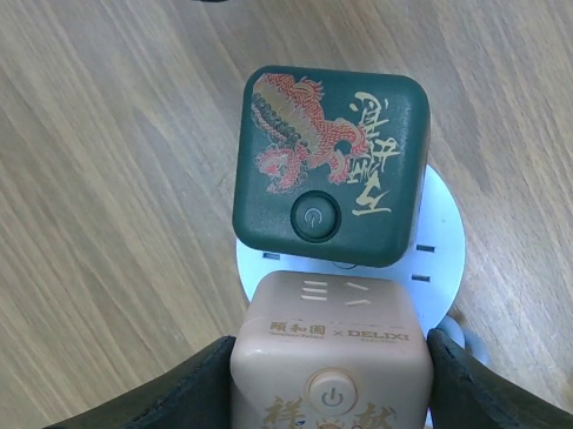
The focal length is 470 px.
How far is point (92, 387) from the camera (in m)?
0.265
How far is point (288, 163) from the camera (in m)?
0.139
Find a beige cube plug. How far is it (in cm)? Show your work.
Position in the image: (332, 369)
Edge pixels: (233, 382), (428, 394)
Apparent size = √((428 - 233)² + (394 - 382)²) = 195 px
Physical size ≈ 5.3 cm
Distance from the camera = focal length × physical size / apparent size = 470 × 5.3 / 195 = 12.8 cm
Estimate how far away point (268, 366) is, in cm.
12.2
